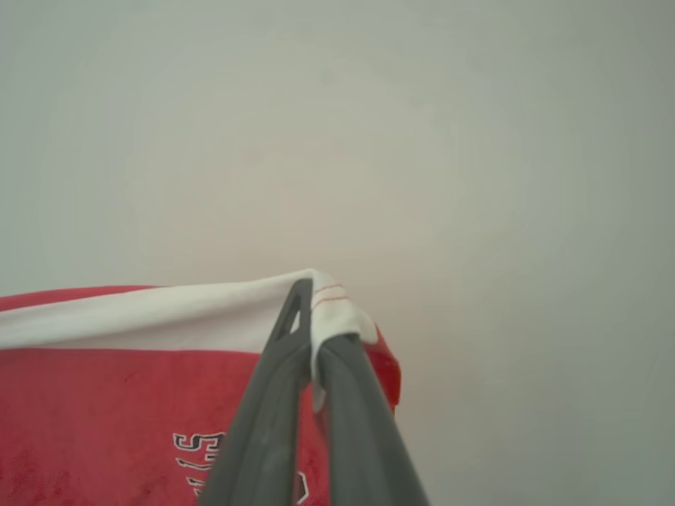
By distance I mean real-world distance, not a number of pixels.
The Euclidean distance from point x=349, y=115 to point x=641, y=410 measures 0.346 meters.
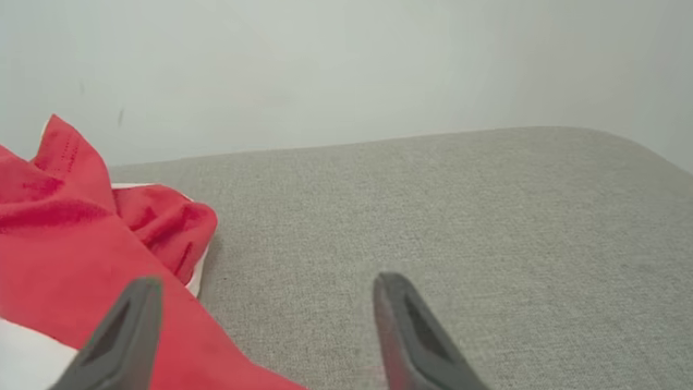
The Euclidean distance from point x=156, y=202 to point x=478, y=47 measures 0.448 meters.
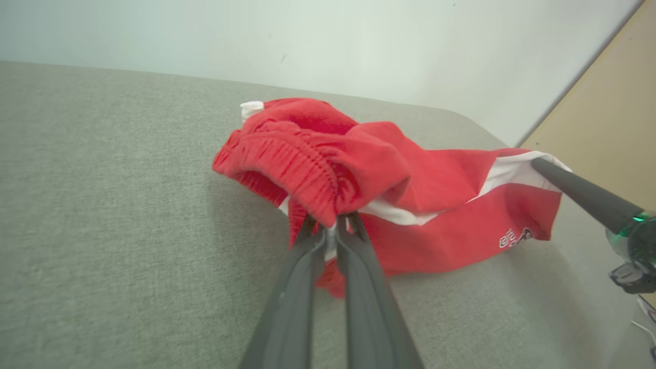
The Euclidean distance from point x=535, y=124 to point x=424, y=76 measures 0.859 meters.
